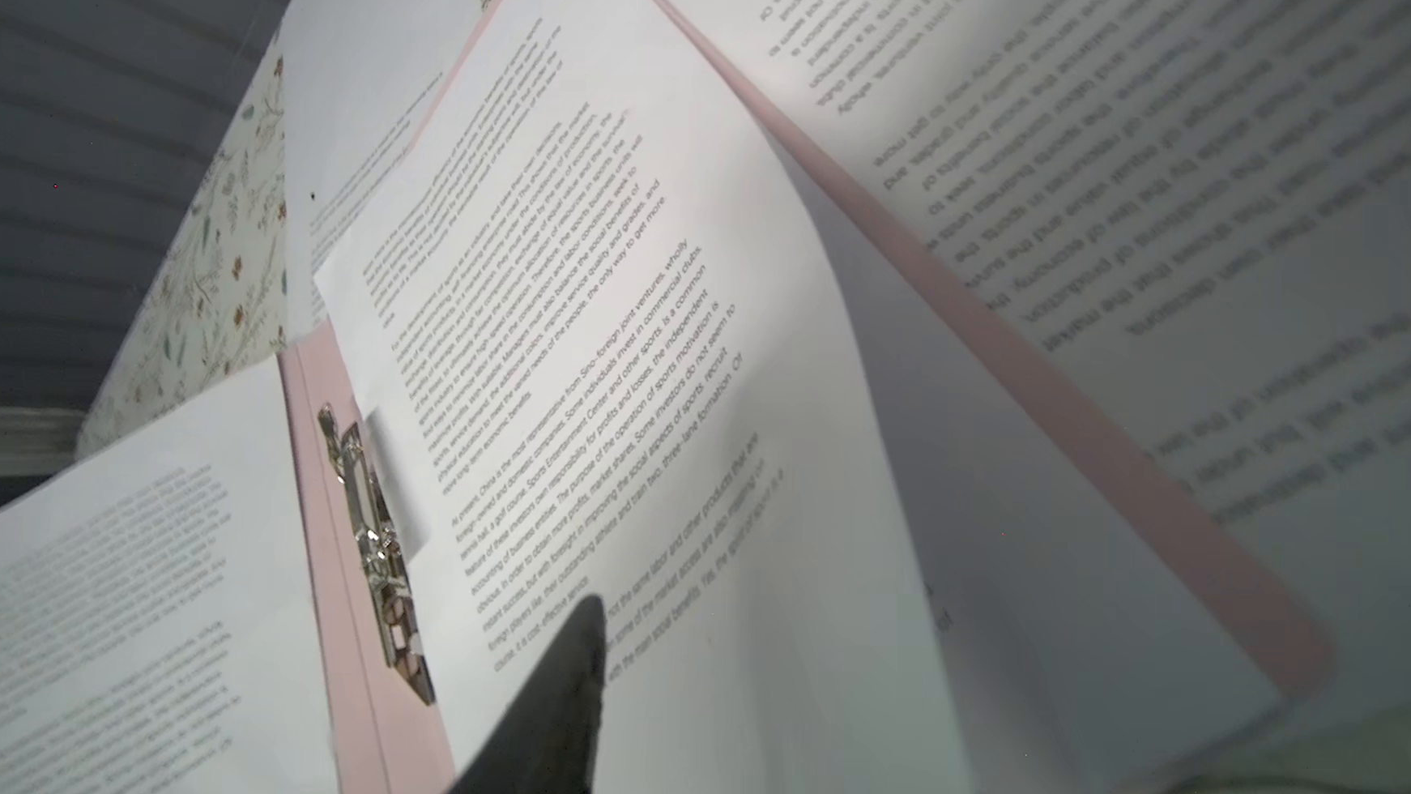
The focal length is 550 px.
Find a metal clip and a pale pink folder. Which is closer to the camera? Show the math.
Metal clip: at (348, 458), depth ≈ 25.0 cm
Pale pink folder: at (392, 741), depth ≈ 20.3 cm
Compare the depths: 20.3 < 25.0
Closer: pale pink folder
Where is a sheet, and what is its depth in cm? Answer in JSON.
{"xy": [143, 680], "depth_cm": 25.5}
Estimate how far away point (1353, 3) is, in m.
0.096
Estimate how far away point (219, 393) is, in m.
0.310
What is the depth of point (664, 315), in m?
0.165
